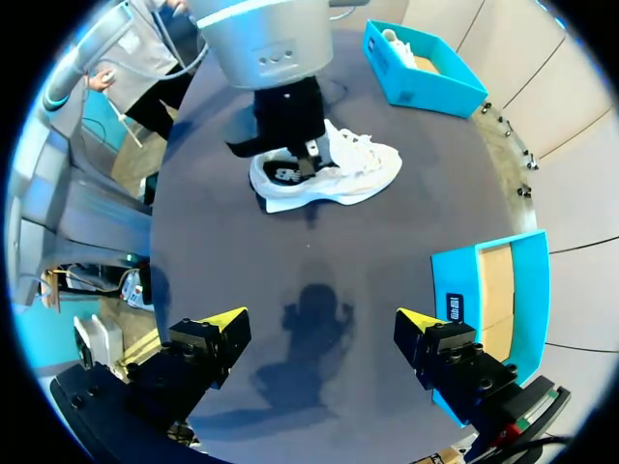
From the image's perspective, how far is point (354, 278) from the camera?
14.70 inches

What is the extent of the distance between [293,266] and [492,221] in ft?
1.70

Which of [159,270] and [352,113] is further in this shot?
[352,113]

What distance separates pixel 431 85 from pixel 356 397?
755 millimetres

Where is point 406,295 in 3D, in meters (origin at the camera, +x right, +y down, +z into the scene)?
(0.166, 0.114, 0.370)

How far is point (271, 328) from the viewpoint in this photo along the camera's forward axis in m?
0.35

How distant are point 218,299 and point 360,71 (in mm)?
736

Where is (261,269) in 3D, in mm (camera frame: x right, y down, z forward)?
(-116, 59, 372)

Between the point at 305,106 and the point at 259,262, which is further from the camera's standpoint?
the point at 259,262

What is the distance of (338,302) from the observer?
0.37 m

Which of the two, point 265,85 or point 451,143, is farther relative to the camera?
point 451,143

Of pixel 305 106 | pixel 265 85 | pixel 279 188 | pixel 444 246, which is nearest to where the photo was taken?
pixel 265 85

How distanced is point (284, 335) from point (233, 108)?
22.64 inches

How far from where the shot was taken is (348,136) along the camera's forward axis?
315mm

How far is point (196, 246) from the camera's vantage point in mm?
375

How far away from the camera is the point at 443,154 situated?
42.8 centimetres

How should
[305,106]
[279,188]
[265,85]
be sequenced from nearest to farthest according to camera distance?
[265,85], [305,106], [279,188]

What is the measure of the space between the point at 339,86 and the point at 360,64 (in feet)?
0.55

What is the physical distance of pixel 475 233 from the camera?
0.40m

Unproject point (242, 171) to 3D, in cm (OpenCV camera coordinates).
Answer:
(-17.6, -14.6, 40.5)

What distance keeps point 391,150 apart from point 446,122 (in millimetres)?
306

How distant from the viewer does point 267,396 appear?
325mm

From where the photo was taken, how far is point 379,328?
14.10 inches
